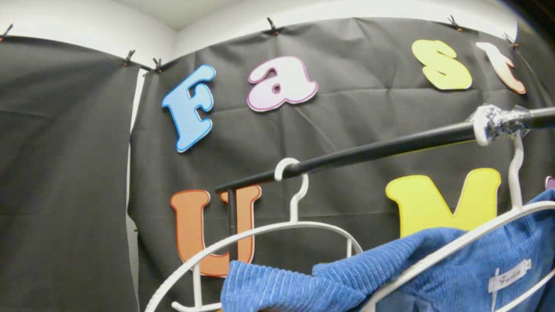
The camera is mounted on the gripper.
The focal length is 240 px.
Operator: how far away is the blue ribbed garment at column 424, row 287 from the camera in this shot
Robot: About 12.5cm.
Operator: Give the depth of the black rail at column 387, row 146 relative to the camera.
Robot: About 19.5cm.
Operator: What's the depth to pixel column 169, row 301?
Robot: About 54.4cm.
Operator: I want to know how far pixel column 275, row 33 is from the camera.
Robot: About 77.0cm.
Operator: Not the pixel distance, the real one: how far is the black rail at column 387, row 146 from the blue ribbed garment at column 424, row 287?
Robot: About 13.2cm.
Operator: From where the camera stands, is pixel column 433, row 295 or pixel column 166, row 133 closer?
Robot: Pixel column 433, row 295.
Operator: How do pixel column 138, row 110 and pixel column 350, row 104 compare, which is closer to the camera?
Robot: Pixel column 350, row 104.
Operator: Depth to pixel column 137, row 253, please.
Robot: About 64.9cm.
